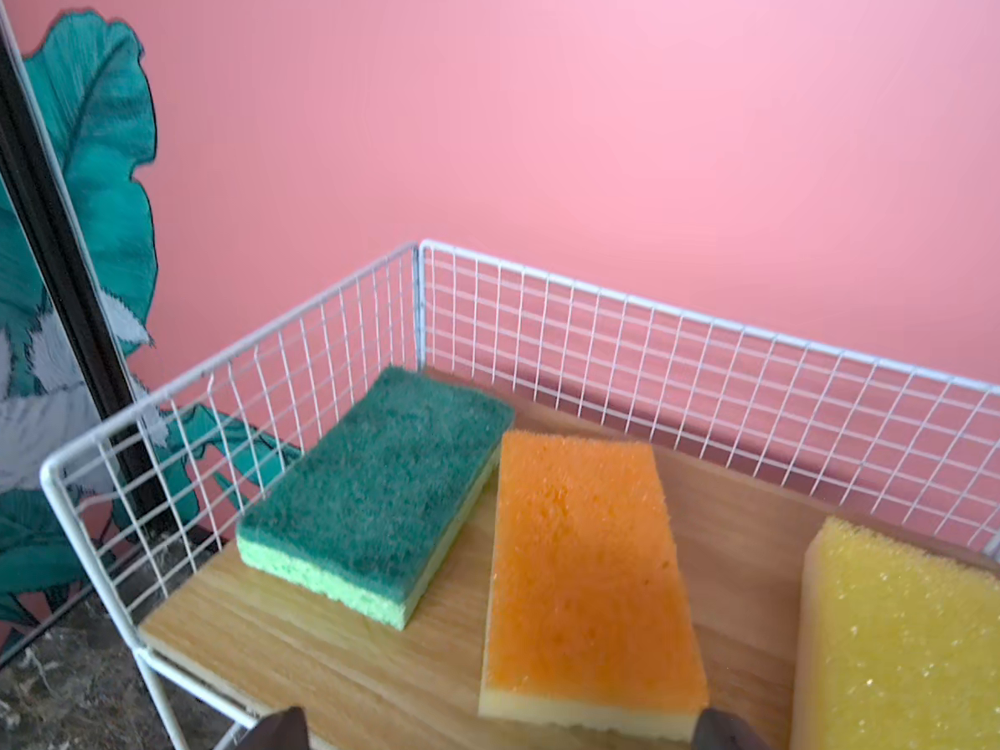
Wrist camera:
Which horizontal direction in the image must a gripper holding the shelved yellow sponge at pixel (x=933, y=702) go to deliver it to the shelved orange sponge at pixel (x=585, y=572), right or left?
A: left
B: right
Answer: A
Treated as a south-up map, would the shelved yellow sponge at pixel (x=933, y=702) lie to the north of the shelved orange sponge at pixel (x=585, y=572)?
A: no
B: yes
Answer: B
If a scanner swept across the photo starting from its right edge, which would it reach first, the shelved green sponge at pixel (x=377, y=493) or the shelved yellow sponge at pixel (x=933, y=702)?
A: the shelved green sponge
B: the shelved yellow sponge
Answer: B
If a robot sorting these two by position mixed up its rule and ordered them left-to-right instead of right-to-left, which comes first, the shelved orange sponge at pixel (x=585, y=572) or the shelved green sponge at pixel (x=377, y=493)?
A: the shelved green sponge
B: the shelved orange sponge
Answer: A
